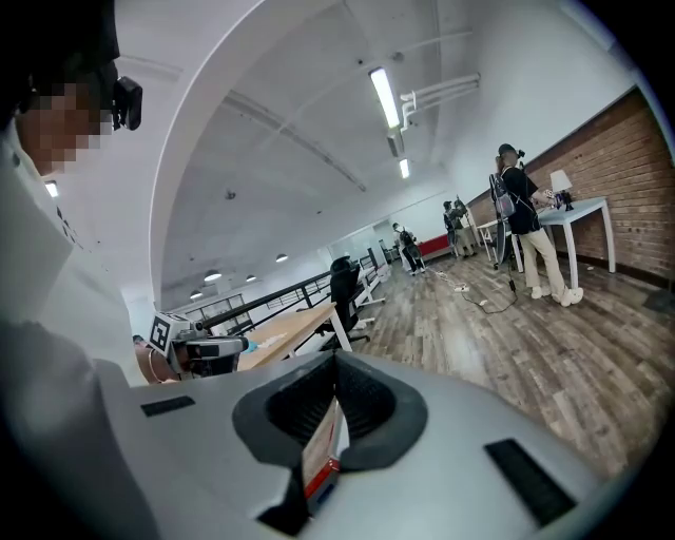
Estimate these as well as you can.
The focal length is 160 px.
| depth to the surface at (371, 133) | 2.66 m. |
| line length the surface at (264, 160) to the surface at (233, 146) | 0.68 m. |
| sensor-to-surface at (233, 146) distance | 1.88 m. |
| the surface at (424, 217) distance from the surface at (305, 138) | 4.20 m. |
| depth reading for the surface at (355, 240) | 5.23 m. |
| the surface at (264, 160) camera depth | 2.50 m. |
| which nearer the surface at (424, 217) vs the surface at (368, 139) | The surface at (368, 139). |
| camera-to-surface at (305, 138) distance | 2.37 m. |
